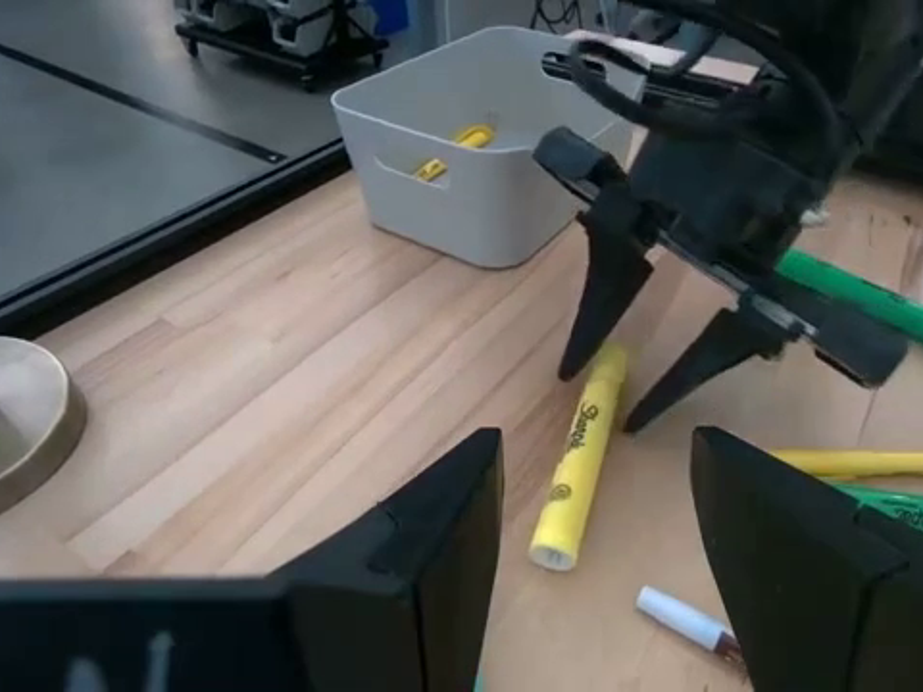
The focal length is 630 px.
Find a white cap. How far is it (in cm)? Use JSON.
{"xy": [691, 623], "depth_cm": 22.2}
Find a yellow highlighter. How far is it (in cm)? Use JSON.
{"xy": [833, 464], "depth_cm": 27.2}
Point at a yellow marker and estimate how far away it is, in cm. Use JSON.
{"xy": [564, 516], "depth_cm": 24.1}
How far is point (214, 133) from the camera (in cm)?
247.2
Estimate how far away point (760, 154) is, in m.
0.21
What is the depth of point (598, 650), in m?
0.22
